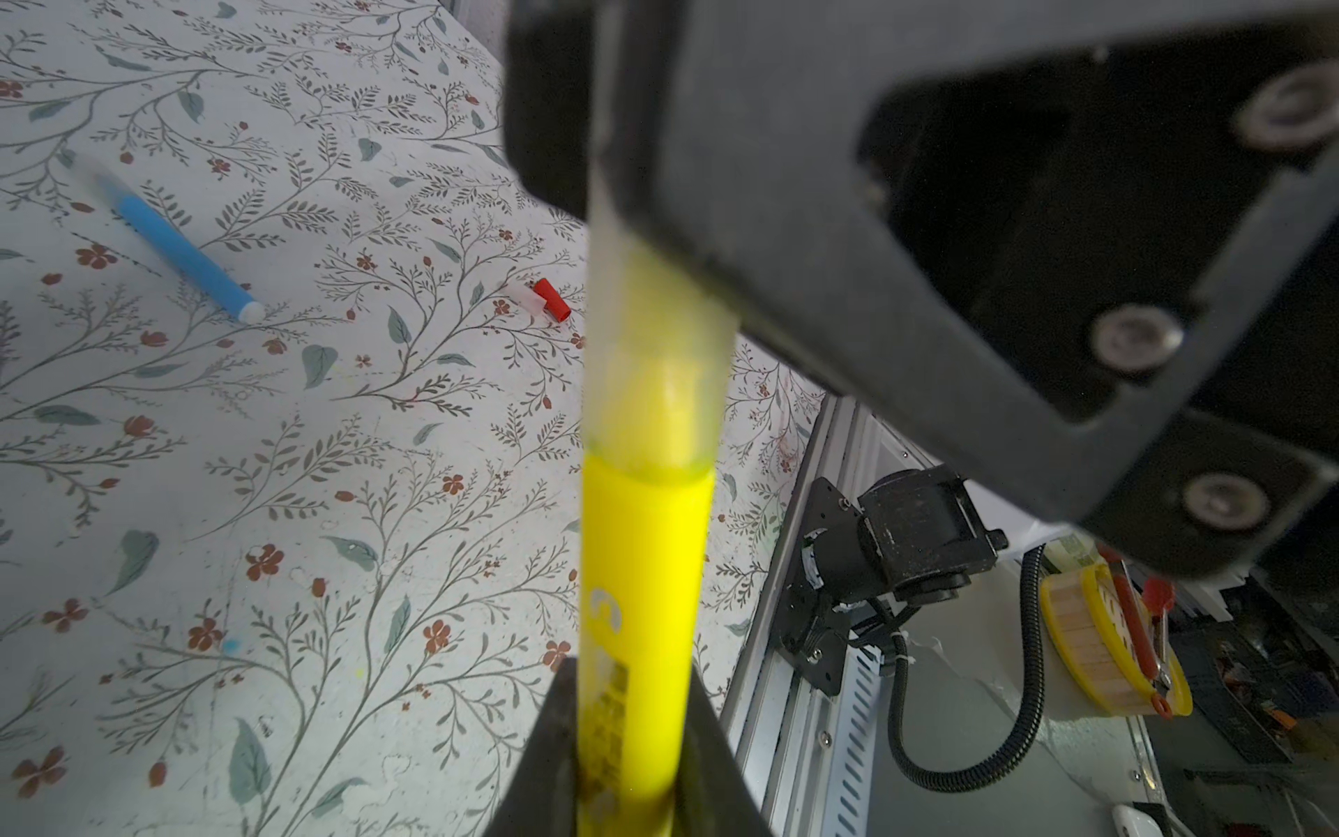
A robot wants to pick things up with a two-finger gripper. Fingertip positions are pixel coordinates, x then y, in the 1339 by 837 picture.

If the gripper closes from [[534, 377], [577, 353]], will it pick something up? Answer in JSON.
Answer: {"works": false, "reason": "misses"}

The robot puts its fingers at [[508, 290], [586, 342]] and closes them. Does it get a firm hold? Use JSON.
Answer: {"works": false, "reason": "slips"}

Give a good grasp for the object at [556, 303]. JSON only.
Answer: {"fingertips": [[510, 280], [588, 329]]}

